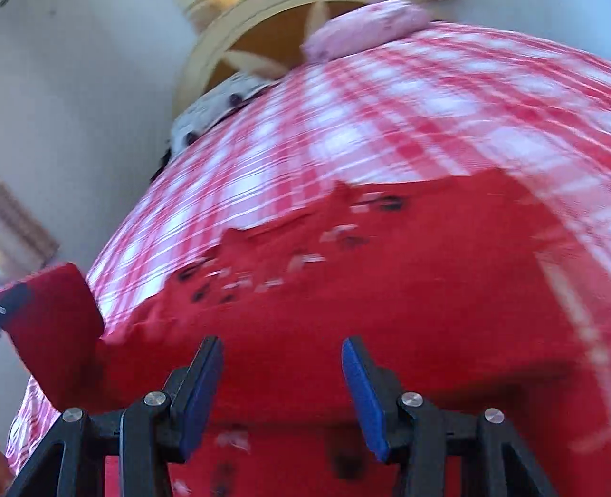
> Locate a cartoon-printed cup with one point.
I don't see a cartoon-printed cup.
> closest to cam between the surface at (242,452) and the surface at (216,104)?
The nearer one is the surface at (242,452).
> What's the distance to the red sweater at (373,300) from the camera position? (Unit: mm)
About 170 mm.
